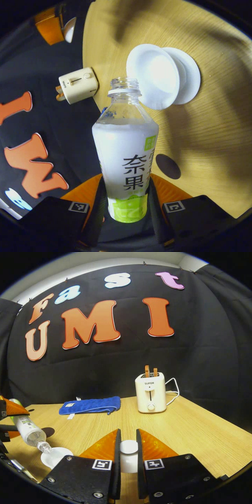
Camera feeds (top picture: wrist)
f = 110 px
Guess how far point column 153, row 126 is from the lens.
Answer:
8.5 cm
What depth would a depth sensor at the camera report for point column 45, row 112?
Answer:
49.2 cm
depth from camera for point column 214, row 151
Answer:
12.5 cm
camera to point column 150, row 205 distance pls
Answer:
7.3 cm
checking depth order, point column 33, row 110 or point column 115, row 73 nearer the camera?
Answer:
point column 115, row 73
